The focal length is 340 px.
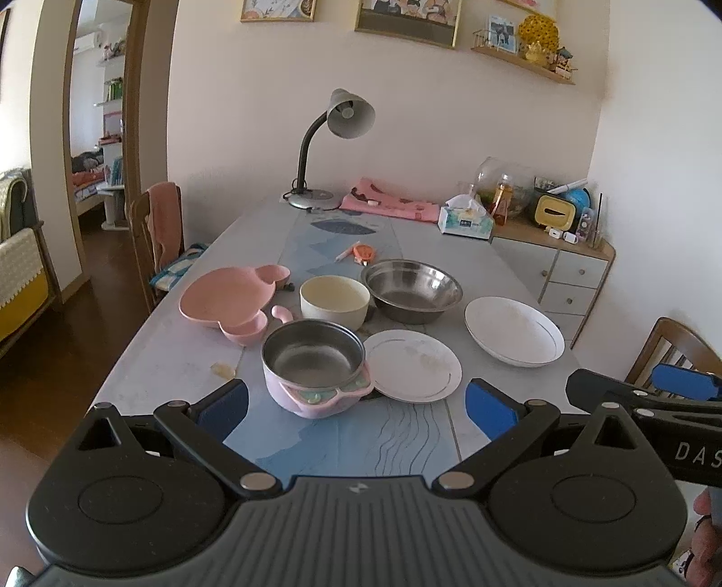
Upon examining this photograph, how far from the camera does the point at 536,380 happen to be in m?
0.506

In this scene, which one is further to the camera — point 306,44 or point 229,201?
point 229,201

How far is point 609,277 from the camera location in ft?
3.763

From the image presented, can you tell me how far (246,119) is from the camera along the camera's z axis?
1164 millimetres

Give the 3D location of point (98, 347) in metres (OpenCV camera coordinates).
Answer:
(-1.380, 0.254, 1.400)

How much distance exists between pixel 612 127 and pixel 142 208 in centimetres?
195.2

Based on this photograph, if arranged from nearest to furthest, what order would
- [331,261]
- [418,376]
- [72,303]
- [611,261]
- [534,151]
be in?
[418,376] < [331,261] < [611,261] < [534,151] < [72,303]

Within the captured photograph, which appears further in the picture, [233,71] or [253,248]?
[233,71]

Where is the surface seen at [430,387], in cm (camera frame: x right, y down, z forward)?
(10.6, 12.9, 47.5)

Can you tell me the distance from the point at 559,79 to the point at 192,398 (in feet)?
5.220

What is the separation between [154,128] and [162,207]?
184.2 centimetres

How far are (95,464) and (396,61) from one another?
4.574ft

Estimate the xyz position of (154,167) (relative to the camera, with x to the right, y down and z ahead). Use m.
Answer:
(-1.792, -1.162, 2.430)

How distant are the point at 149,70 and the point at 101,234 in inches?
62.78

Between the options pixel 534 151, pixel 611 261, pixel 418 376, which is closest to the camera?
pixel 418 376

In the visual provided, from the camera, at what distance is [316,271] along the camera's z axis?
0.739 metres

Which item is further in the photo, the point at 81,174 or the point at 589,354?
the point at 81,174

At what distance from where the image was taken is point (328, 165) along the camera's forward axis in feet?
4.215

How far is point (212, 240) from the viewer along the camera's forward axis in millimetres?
1428

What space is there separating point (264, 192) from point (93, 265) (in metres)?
1.852

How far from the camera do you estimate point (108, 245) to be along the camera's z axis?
237.2cm

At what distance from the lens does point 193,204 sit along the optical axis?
4.394ft

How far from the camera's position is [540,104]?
111.5 cm
